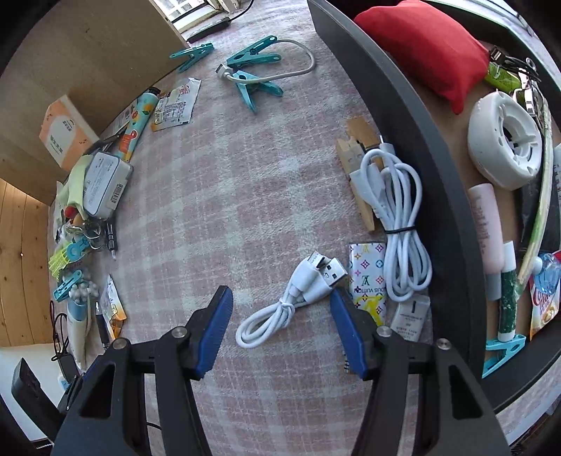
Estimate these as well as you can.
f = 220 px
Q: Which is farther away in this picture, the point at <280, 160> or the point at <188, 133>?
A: the point at <188, 133>
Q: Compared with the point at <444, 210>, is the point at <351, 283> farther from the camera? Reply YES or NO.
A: YES
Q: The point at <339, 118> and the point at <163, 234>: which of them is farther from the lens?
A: the point at <163, 234>
